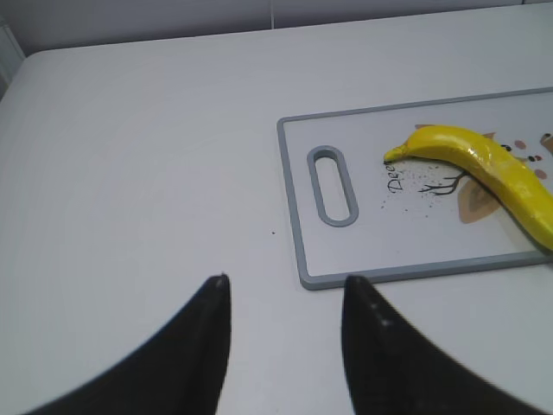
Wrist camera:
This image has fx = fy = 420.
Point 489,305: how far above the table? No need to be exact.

Approximately 0 in.

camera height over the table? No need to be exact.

Approximately 13 in.

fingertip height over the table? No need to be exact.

Approximately 9 in.

